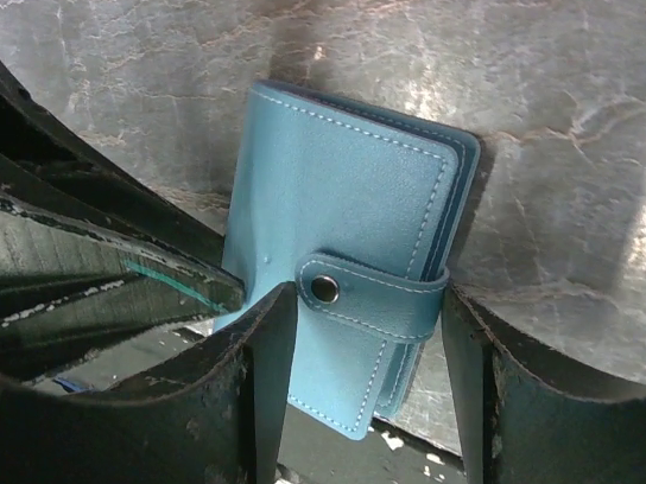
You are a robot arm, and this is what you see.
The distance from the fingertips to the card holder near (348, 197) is 0.033m.
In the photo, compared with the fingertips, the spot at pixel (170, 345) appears lower.
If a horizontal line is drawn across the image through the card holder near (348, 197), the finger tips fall below it.
